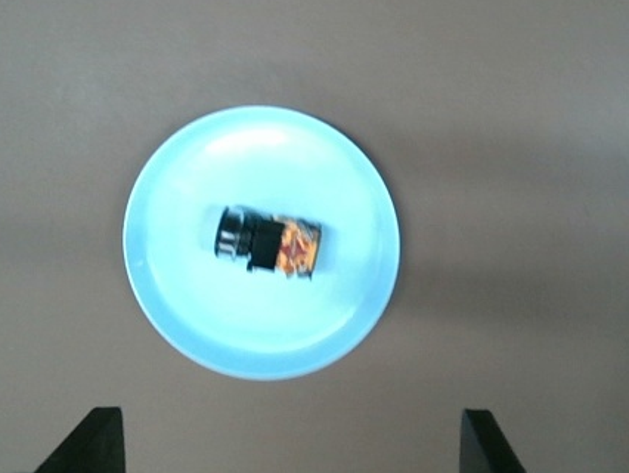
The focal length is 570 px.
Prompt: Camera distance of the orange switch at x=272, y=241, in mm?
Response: approximately 370 mm

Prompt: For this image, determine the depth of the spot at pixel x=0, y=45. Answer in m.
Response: approximately 0.383 m

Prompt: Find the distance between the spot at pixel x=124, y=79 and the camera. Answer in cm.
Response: approximately 38.3 cm

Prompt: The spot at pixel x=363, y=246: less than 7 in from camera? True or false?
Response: false

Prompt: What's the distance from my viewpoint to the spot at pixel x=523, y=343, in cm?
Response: approximately 40.4 cm

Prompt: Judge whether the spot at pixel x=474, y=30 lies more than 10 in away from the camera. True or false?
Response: true

